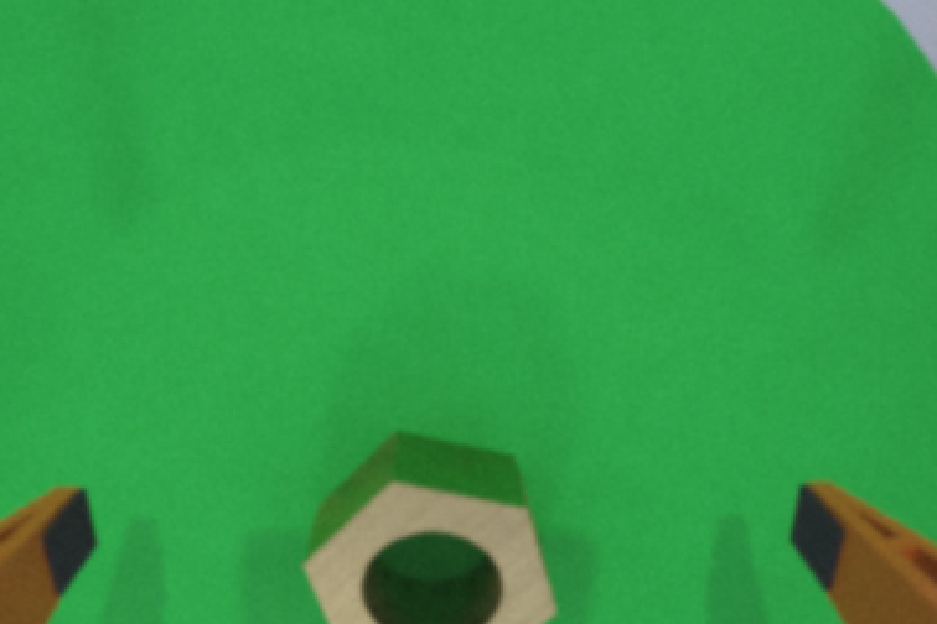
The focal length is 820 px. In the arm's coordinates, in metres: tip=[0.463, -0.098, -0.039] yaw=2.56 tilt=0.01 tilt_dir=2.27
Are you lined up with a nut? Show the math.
Nut: pixel (422, 610)
Spot straight below the gripper: (440, 438)
Offset right in the picture ≈ -0.004 m
Offset up in the picture ≈ -0.031 m
Picture right, in the arm's axes = (cos(yaw), sin(yaw)) = (cos(2.56), sin(2.56)) = (-0.836, 0.549)
Picture up, in the arm's axes = (-sin(yaw), cos(yaw)) = (-0.549, -0.836)
Move = offset right * picture right + offset up * picture up = -0.004 * (-0.836, 0.549) + (-0.031) * (-0.549, -0.836) = (0.020, 0.024) m
Goal = tip + move = (0.463, -0.098) + (0.020, 0.024) = (0.483, -0.074) m
Distance to move = sqrt(0.020^2 + 0.024^2) = 0.031 m
Lined up (within 0.02 m)? 0.031 >= 0.02, so no
